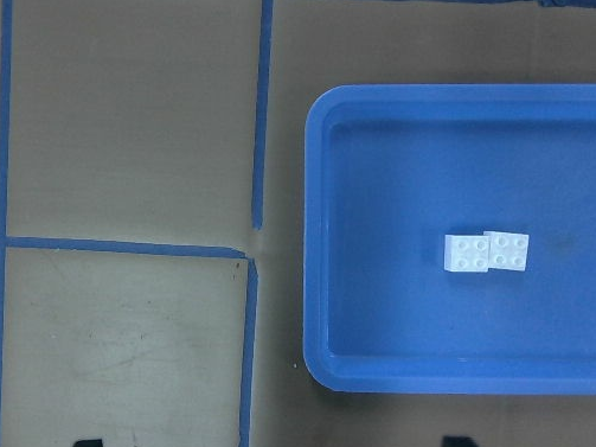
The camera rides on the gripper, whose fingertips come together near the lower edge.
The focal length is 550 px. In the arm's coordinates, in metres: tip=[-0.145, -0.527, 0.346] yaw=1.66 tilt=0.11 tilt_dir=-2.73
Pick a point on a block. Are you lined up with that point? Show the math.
Block: pixel (465, 255)
Going straight down, the gripper lands at: (262, 303)
Error right in the picture ≈ 0.177 m
Error up in the picture ≈ 0.041 m
Picture right, in the arm's axes = (cos(yaw), sin(yaw)) = (cos(1.66), sin(1.66)) = (-0.089, 0.996)
Picture up, in the arm's axes = (-sin(yaw), cos(yaw)) = (-0.996, -0.089)
Move = error right * picture right + error up * picture up = 0.177 * (-0.089, 0.996) + 0.041 * (-0.996, -0.089) = (-0.057, 0.173) m
Goal = tip + move = (-0.145, -0.527) + (-0.057, 0.173) = (-0.202, -0.354) m
Length of the move = sqrt((-0.057)^2 + 0.173^2) = 0.182 m
Lined up (within 0.02 m)? 0.182 >= 0.02, so no
